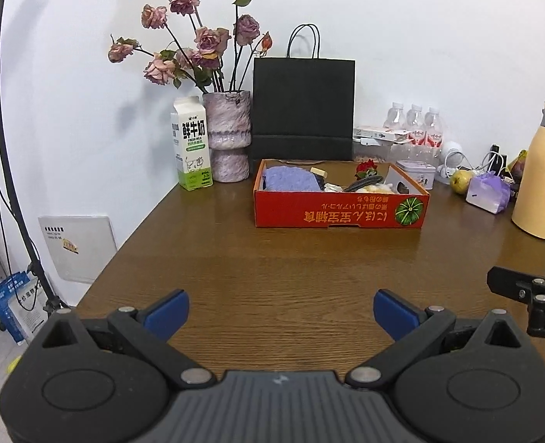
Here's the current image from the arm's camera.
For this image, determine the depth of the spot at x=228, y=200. That's 65.1 cm.
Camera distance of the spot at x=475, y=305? It's 31.0 cm away.
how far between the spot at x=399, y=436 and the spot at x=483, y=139 About 105.1 cm.
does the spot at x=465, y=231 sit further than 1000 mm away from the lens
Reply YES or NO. NO
